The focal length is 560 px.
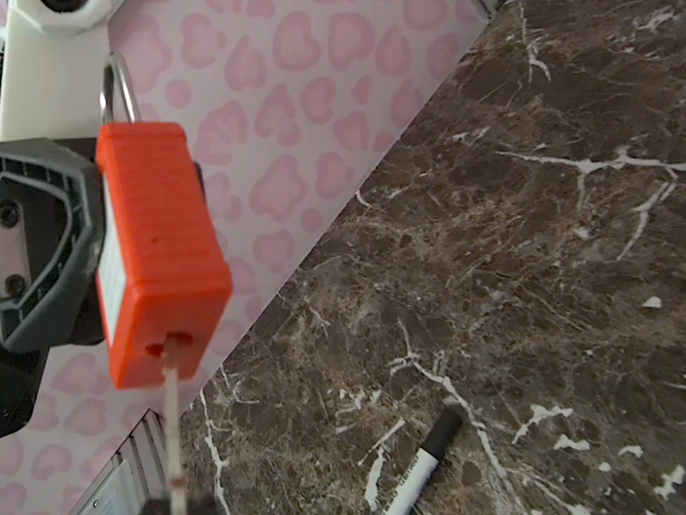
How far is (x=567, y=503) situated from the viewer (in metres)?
0.436

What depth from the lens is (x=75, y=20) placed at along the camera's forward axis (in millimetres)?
178

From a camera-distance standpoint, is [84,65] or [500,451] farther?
[500,451]

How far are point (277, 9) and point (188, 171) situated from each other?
2.174 ft

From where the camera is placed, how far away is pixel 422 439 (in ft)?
1.699

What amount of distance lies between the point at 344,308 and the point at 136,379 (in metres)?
0.543

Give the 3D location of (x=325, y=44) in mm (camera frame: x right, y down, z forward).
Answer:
(-29, -270, 763)

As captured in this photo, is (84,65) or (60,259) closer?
(60,259)

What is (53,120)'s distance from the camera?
0.628 feet

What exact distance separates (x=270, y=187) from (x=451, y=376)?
1.192 ft

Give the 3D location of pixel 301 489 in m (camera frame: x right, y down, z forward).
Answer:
(-0.046, 0.205, 0.559)

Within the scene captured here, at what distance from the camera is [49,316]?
0.489 ft

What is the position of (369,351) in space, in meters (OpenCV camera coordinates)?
(0.017, 0.087, 0.606)

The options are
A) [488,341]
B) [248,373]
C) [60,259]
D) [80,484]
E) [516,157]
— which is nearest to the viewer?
[60,259]

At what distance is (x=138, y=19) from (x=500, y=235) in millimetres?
457

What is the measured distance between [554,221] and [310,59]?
0.366m

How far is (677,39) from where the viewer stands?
597mm

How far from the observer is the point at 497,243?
0.588m

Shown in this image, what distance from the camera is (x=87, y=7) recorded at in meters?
0.179

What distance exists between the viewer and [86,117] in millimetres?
198

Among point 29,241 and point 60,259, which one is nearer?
point 60,259

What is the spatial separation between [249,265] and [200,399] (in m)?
0.188

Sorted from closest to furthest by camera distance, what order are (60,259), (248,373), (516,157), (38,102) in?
(60,259)
(38,102)
(516,157)
(248,373)
